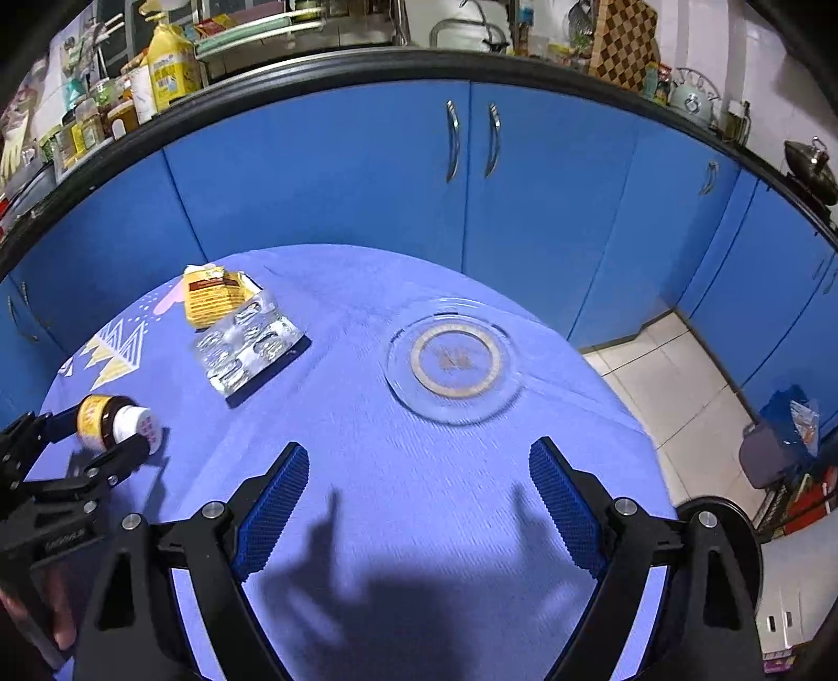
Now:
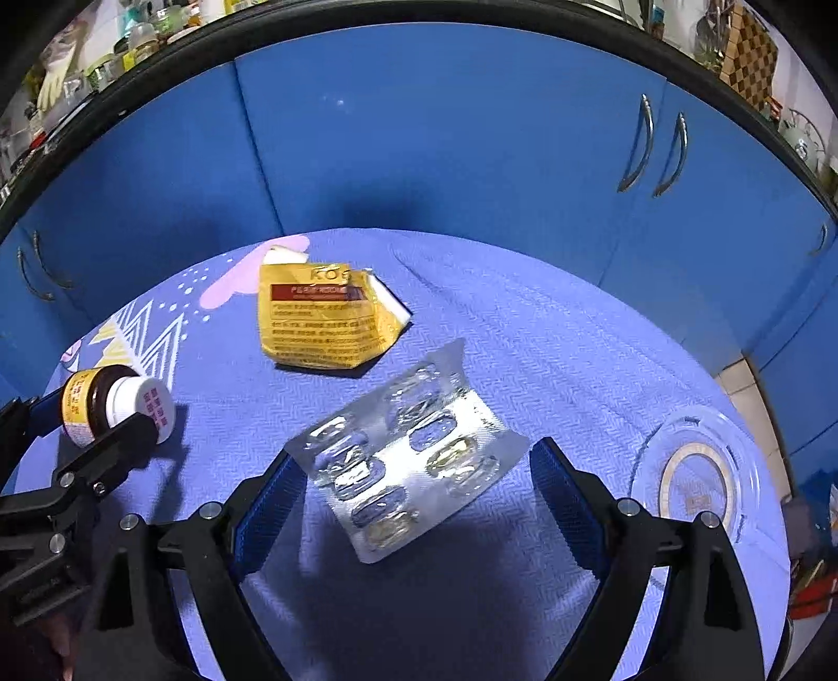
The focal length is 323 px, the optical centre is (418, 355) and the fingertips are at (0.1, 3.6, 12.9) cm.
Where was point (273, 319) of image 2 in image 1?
[190, 301]
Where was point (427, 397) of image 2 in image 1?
[257, 320]
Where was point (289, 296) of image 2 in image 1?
[197, 287]
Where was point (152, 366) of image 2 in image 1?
[126, 353]
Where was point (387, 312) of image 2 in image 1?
[248, 291]
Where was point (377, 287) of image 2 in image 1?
[245, 279]
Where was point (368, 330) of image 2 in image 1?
[238, 299]
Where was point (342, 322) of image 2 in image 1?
[222, 295]
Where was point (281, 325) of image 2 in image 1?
[195, 303]
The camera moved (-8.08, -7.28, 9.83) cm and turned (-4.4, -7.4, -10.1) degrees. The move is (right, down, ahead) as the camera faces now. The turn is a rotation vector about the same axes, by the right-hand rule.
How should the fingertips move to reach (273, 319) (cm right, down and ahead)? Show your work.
Match in image 1: (190, 301)
Lens distortion: too large to triangulate
Depth: about 11.6 cm
Right of the camera: about -5.6 cm
Down from the camera: about -1.4 cm
From the fingertips = (right, down, depth) - fingertips = (-5.6, -1.4, 11.6) - (0.1, 3.6, 12.9) = (-5.7, -5.0, -1.3) cm
Between the fingers? no
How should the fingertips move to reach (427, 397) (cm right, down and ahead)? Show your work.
Match in image 1: (257, 320)
Lens distortion: small
With the camera's turn undone = (257, 320) rotated by (4.4, 7.4, 10.1) degrees = (314, 274)
Parallax in y = 274 - 397 = -123 px
Pixels from centre = 274 - 355 = -81 px
Depth = (focal length * move down - pixels from centre * move ahead) / parallax = (323 * (-7.28) - (-81) * 9.83) / (-123) = (-2351.44 - (-796.23)) / (-123) = -1555.21 / (-123) = 12.6 cm
Right of the camera = (x - centre x) * depth / focal length = (427 - 418) * 12.6 / 323 = 0.4 cm
Down from the camera = (y - centre y) * depth / focal length = (397 - 355) * 12.6 / 323 = 1.6 cm
From the fingertips = (right, down, depth) - fingertips = (0.4, 1.6, 12.6) - (0.1, 3.6, 12.9) = (0.3, -2.0, -0.3) cm
Between the fingers? no
